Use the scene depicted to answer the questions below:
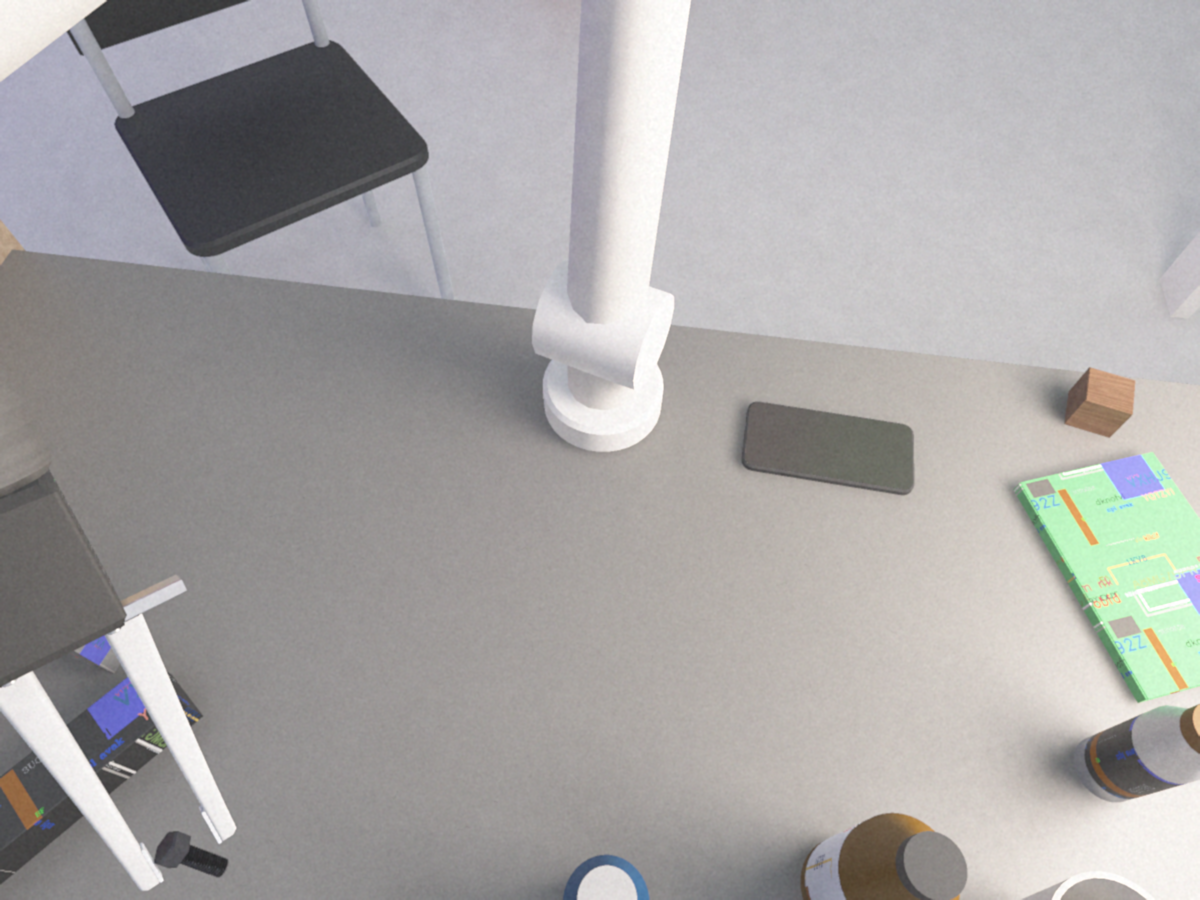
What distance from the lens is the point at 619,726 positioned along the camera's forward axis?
58.4 centimetres

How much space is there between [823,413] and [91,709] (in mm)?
598

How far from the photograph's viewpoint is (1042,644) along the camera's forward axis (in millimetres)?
617

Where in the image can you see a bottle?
(885, 863)

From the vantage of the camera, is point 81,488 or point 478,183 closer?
point 81,488

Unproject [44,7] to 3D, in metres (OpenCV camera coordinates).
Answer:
(-0.172, -0.137, 0.255)

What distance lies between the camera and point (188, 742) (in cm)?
33.6

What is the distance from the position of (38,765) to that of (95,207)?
188.2 centimetres

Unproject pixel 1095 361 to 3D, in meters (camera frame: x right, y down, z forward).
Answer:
(1.070, -0.191, 1.772)

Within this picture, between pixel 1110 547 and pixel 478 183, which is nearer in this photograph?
pixel 1110 547

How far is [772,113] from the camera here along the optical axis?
220.6 cm

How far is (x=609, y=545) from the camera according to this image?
2.159ft

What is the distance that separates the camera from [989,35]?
2.399m

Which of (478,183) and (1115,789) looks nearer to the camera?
(1115,789)

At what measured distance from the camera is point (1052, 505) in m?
0.666

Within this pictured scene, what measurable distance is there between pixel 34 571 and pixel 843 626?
20.48 inches

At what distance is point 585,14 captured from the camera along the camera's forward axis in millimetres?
449

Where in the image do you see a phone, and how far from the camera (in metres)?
(829, 448), 0.697 metres

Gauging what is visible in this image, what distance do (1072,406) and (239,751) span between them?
723mm
